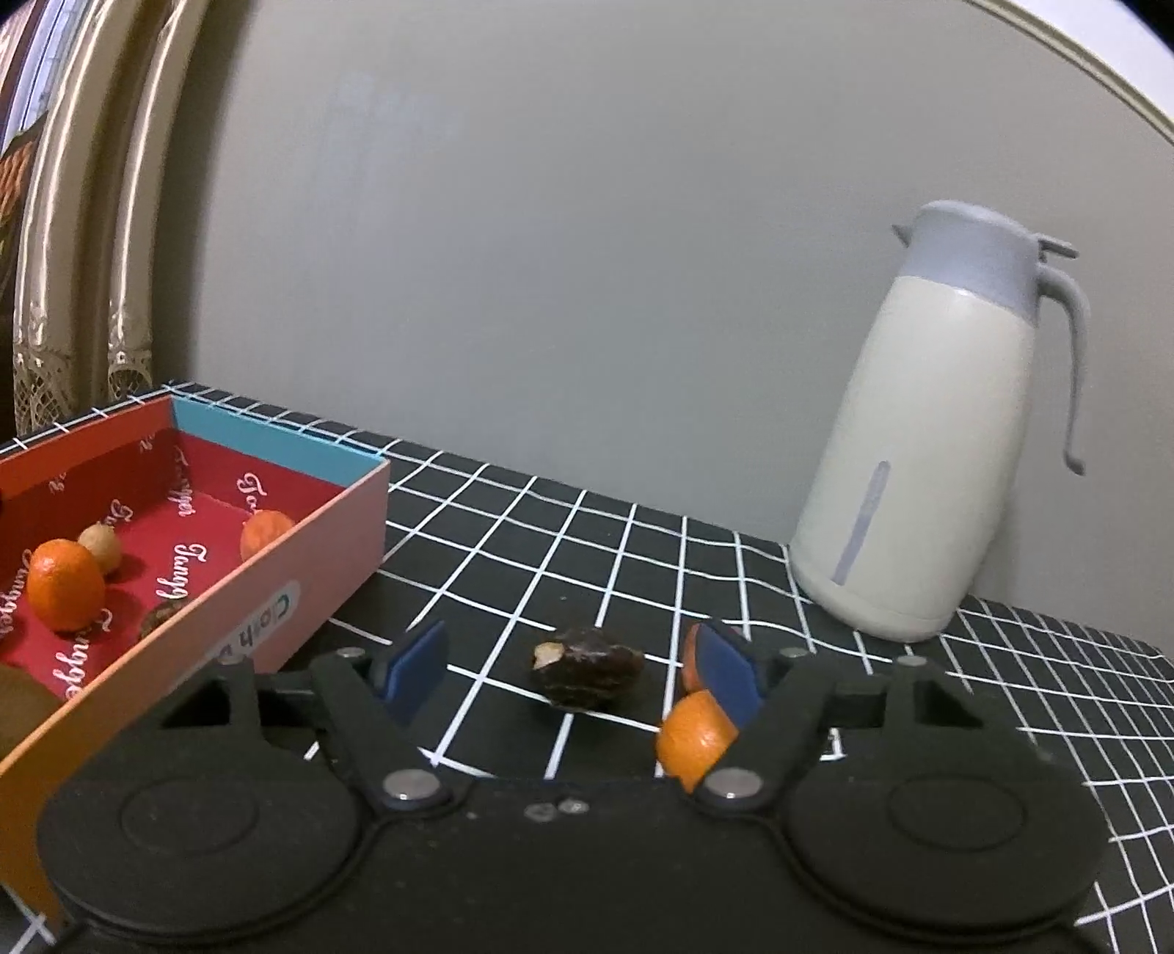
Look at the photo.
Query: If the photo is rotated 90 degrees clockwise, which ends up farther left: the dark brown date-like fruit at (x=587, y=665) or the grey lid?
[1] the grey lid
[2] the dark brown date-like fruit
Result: 2
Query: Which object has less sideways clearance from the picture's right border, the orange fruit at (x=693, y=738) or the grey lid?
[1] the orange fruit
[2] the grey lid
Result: 2
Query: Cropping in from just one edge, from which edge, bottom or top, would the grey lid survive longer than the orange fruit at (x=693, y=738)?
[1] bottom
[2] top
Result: 1
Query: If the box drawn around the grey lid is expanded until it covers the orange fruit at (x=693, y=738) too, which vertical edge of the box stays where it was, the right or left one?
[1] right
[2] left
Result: 1
